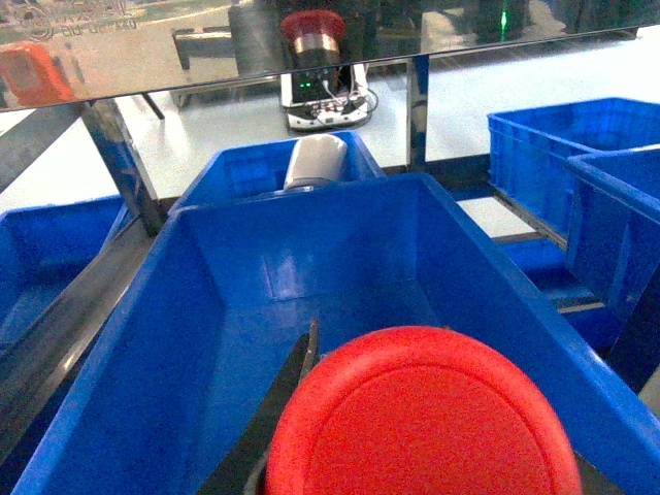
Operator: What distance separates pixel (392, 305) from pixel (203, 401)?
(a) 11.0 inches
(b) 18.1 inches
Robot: a
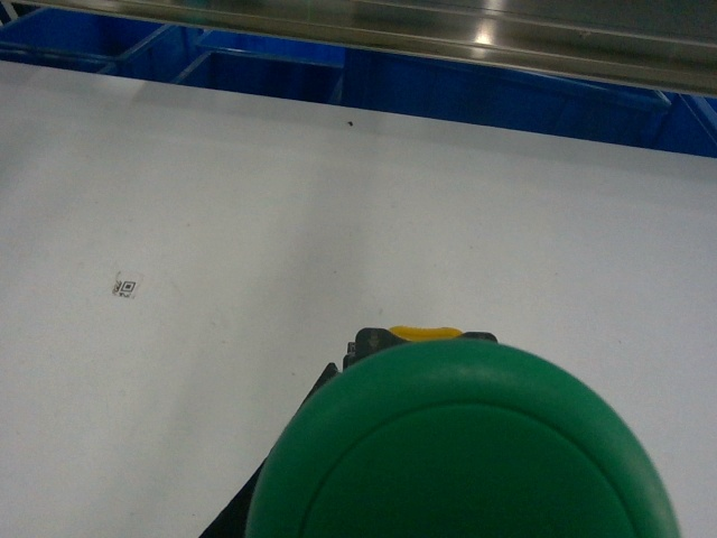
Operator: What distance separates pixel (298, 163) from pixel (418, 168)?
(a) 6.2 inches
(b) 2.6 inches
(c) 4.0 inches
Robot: c
